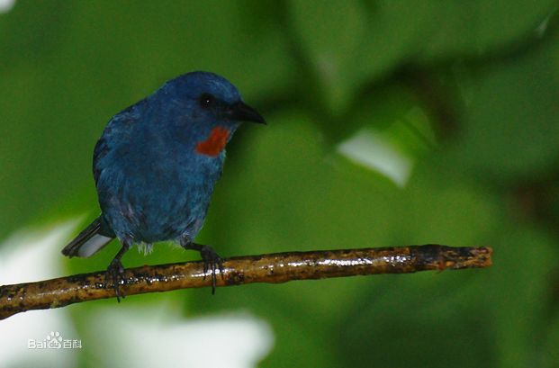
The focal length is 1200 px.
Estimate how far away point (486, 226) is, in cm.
38.5
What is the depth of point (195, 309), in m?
0.391
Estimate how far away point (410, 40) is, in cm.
31.9
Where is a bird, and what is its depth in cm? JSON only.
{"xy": [163, 170], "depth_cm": 41.6}
